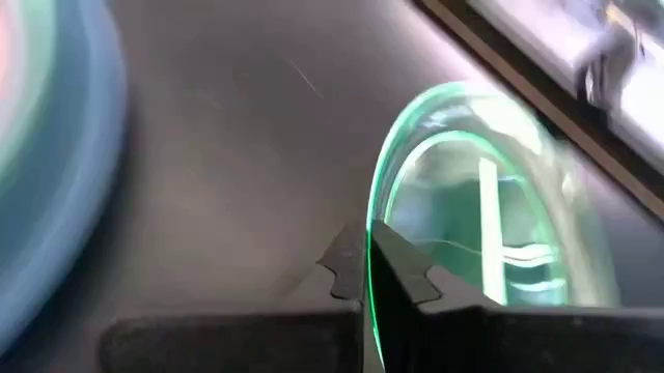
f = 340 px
**Quick one: pixel (314, 282) or pixel (74, 207), which is farther out from the camera?**
pixel (74, 207)

**Which of pixel (537, 69) and pixel (294, 198) is the camera farther from?**
pixel (537, 69)

**From the camera, how far is pixel (396, 267) (cm)?**
7.4

**what depth is pixel (103, 79) at
[cm]**
14.3

**What is the distance between the camera and pixel (88, 337) (cm)?**
10.8

